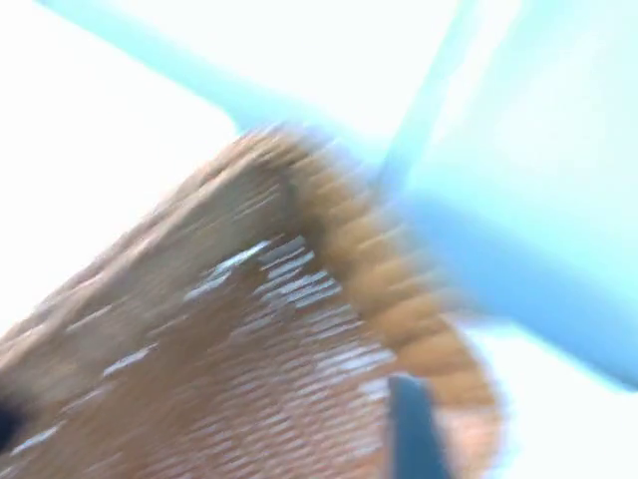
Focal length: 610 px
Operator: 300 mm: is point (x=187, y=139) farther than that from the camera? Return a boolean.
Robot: true
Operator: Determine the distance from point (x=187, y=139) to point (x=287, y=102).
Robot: 85 mm
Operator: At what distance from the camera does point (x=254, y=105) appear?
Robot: 505 mm
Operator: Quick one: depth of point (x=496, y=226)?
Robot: 455 mm
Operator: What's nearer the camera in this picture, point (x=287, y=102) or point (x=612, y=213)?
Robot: point (x=612, y=213)
